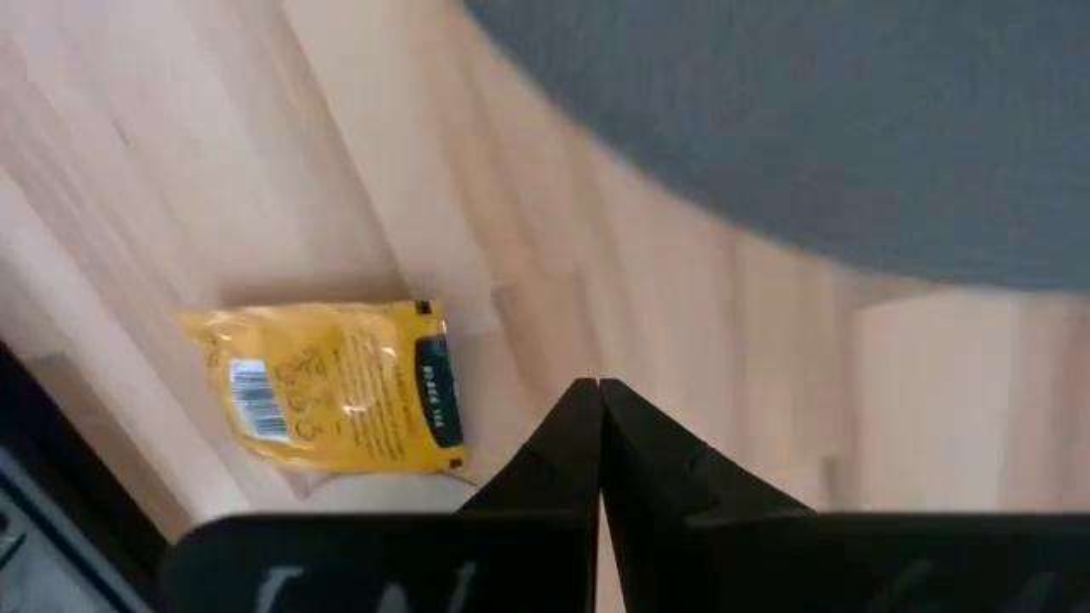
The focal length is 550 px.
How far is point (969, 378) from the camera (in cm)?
15.4
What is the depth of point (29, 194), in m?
0.148
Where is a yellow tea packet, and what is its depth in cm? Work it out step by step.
Position in the image: (332, 383)
Edge pixels: (216, 393), (454, 385)
Size in pixels = √((454 - 216)² + (393 - 385)²) = 238 px
True size ≈ 7.1 cm
Distance from the camera = focal length · true size / size in pixels = 550 · 7.1 / 238 = 16.4 cm
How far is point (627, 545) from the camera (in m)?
0.082
